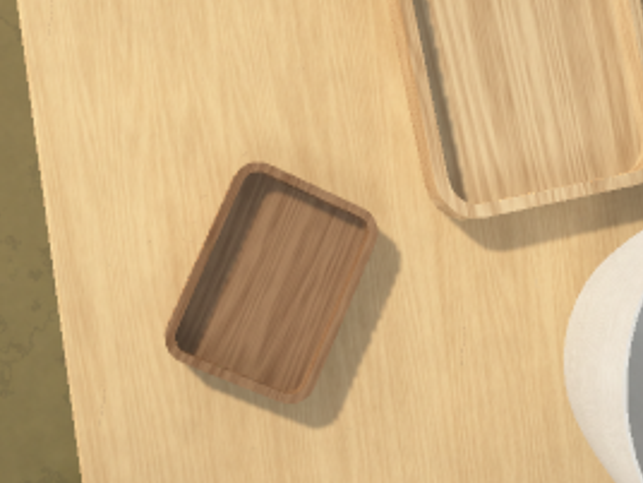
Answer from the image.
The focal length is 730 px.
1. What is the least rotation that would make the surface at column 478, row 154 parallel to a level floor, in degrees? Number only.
0
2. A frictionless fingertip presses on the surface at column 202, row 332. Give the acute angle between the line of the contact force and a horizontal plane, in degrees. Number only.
90
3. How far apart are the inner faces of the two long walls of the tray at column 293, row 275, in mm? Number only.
73
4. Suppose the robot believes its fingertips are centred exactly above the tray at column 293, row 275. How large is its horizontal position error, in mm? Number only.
29
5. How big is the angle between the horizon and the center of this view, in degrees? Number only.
78
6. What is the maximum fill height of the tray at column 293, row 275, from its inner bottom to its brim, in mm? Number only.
10
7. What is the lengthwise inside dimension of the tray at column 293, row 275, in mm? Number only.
102
